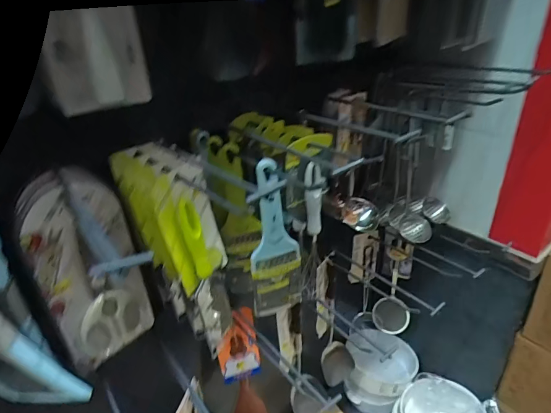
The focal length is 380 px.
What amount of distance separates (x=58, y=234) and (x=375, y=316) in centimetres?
96.6

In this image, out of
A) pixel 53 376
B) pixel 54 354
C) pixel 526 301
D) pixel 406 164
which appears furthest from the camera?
pixel 526 301

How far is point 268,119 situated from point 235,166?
0.484 ft

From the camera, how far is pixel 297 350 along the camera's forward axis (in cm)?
84.9

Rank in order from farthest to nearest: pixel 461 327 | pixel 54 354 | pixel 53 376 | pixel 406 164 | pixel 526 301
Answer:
pixel 461 327 > pixel 526 301 > pixel 406 164 > pixel 54 354 > pixel 53 376

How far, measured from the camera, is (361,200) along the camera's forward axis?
2.659 feet

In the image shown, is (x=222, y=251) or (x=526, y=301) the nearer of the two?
(x=222, y=251)

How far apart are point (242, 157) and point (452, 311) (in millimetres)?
927

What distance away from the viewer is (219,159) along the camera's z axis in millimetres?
533

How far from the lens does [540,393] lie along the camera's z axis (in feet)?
3.420

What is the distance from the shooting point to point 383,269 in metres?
1.182

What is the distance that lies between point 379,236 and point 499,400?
0.723 meters

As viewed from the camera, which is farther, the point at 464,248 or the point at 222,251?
the point at 464,248

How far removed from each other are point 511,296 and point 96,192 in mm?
1051

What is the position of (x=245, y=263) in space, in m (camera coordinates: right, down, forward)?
(-0.047, 0.090, 0.590)

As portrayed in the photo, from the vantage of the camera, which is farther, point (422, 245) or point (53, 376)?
point (422, 245)

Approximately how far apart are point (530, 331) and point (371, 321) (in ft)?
1.367

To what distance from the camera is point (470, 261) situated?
2.956 feet

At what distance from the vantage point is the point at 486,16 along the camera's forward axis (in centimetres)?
67.4

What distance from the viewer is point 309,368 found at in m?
1.432

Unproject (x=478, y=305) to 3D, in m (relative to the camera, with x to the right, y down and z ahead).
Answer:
(0.580, 0.284, 1.073)

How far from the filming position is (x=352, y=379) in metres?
1.242

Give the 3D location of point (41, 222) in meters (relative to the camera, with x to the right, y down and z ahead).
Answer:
(-0.257, 0.017, 0.411)
